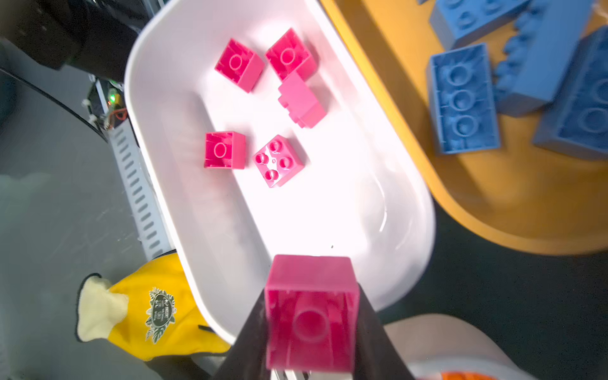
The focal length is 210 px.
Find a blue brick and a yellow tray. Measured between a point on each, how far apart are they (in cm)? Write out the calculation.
Blue brick: at (459, 72), depth ≈ 15.0 cm
Yellow tray: at (526, 195), depth ≈ 14.3 cm
Difference across the image ≈ 9.1 cm
Depth difference = 15.0 - 14.3 = 0.7 cm
Total distance = √(difference across the image² + depth difference²) = √(9.1² + 0.7²) = 9.1 cm
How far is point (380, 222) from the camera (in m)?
0.173
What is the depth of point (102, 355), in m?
0.258
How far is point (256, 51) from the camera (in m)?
0.209
